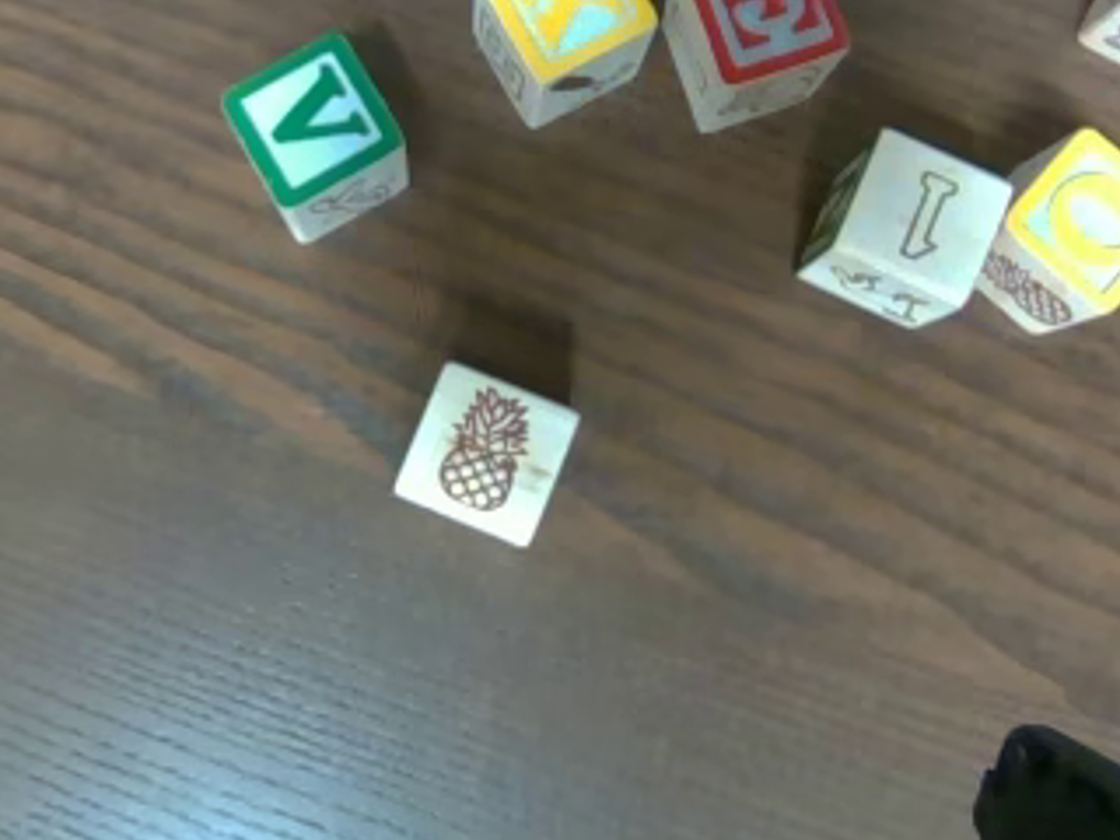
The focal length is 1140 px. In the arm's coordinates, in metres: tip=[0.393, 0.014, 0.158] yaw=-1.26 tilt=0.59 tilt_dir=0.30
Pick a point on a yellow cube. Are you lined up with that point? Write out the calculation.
Yellow cube: at (1093, 222)
Going straight down, the gripper lands at: (414, 640)
Gap right in the image ≈ 0.142 m
Gap up in the image ≈ 0.088 m
Image right, in the arm's axes = (cos(yaw), sin(yaw)) = (cos(-1.26), sin(-1.26)) = (0.306, -0.952)
Image up, in the arm's axes = (-sin(yaw), cos(yaw)) = (0.952, 0.306)
Move = gap right * image right + gap up * image up = 0.142 * (0.306, -0.952) + 0.088 * (0.952, 0.306) = (0.127, -0.108) m
Goal = tip + move = (0.393, 0.014) + (0.127, -0.108) = (0.520, -0.094) m
Distance to move = sqrt(0.127^2 + (-0.108)^2) = 0.167 m
Lined up (within 0.02 m)? 0.167 >= 0.02, so no
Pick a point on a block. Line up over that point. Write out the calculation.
Block: at (565, 12)
Going straight down, the gripper lands at: (414, 640)
Gap right in the image ≈ 0.031 m
Gap up in the image ≈ 0.134 m
Image right, in the arm's axes = (cos(yaw), sin(yaw)) = (cos(-1.26), sin(-1.26)) = (0.306, -0.952)
Image up, in the arm's axes = (-sin(yaw), cos(yaw)) = (0.952, 0.306)
Move = gap right * image right + gap up * image up = 0.031 * (0.306, -0.952) + 0.134 * (0.952, 0.306) = (0.137, 0.011) m
Goal = tip + move = (0.393, 0.014) + (0.137, 0.011) = (0.530, 0.025) m
Distance to move = sqrt(0.137^2 + 0.011^2) = 0.137 m
Lined up already (within 0.02 m)? 0.137 >= 0.02, so no
